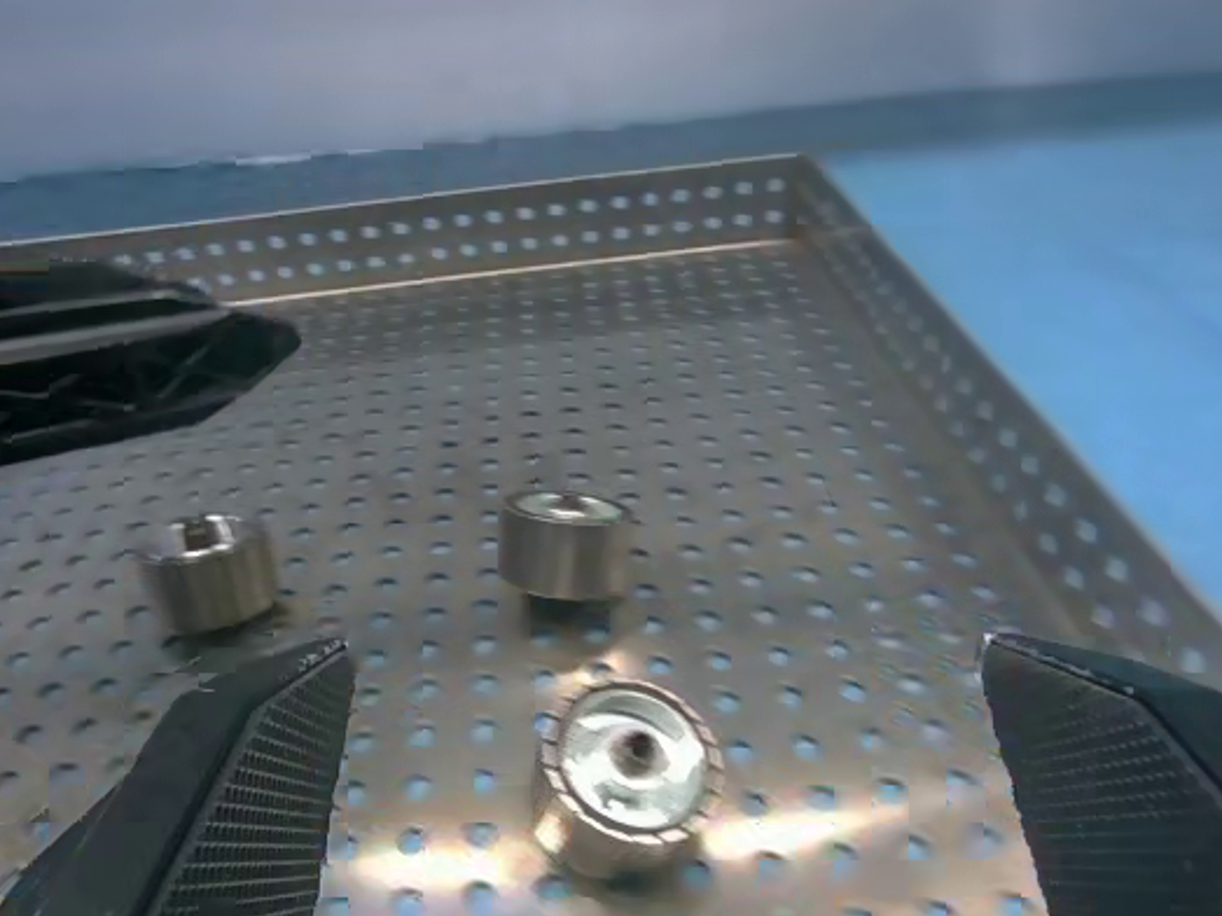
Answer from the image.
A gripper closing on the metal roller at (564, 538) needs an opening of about 3.4 cm.
